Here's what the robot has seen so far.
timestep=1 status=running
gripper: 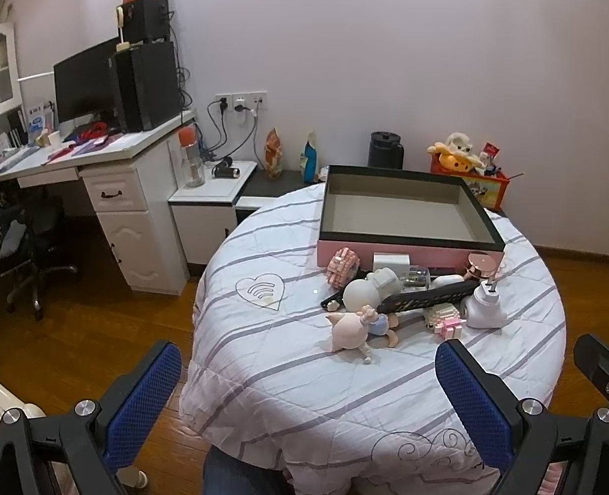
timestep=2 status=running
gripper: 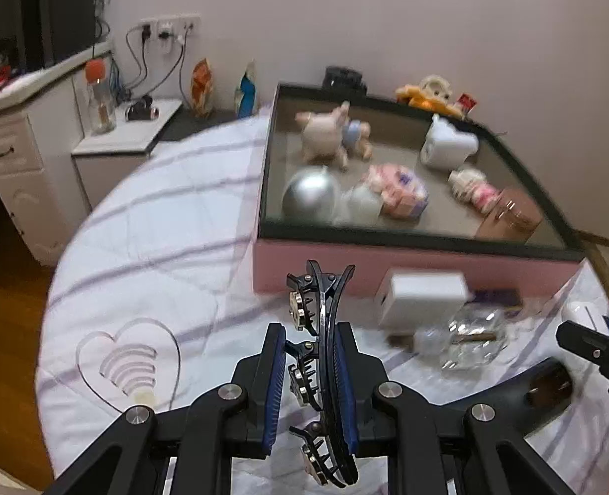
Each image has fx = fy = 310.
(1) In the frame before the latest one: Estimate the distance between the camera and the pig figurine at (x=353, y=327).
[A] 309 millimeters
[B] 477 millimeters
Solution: A
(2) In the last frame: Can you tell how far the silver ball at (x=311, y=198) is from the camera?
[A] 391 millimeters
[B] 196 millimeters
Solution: B
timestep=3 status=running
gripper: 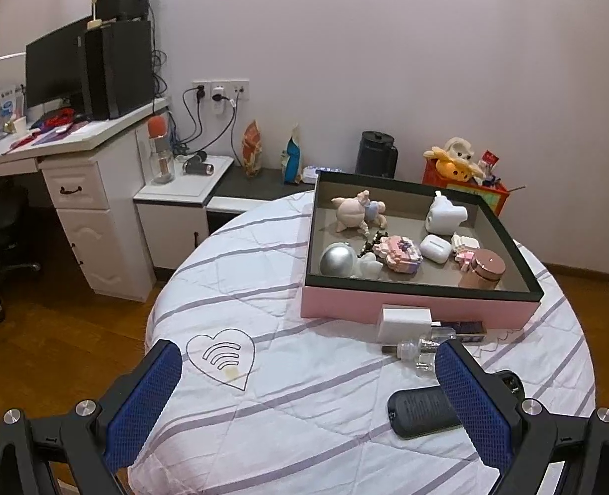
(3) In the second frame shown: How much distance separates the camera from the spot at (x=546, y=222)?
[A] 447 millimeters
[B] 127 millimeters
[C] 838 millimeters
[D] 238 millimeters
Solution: D
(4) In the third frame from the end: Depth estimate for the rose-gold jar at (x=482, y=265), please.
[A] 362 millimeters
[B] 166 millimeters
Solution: A
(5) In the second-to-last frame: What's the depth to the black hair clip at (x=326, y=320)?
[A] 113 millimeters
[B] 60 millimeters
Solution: A
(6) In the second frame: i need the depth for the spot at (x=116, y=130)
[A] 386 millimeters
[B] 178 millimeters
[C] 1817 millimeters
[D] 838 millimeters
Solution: D
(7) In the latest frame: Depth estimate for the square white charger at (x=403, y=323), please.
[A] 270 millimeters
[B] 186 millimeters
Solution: A
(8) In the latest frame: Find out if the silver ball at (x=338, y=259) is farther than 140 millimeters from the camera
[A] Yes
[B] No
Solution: A
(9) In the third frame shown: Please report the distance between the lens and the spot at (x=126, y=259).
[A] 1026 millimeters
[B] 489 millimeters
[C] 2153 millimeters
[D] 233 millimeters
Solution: A
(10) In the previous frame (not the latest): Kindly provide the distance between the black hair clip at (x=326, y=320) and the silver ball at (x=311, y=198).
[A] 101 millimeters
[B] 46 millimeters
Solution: A
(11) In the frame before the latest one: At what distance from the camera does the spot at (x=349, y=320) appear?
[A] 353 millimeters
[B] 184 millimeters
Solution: B
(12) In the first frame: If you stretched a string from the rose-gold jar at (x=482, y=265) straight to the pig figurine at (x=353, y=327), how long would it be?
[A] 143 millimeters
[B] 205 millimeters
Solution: B
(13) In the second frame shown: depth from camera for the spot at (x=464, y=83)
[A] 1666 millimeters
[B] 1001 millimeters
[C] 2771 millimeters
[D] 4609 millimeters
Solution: B
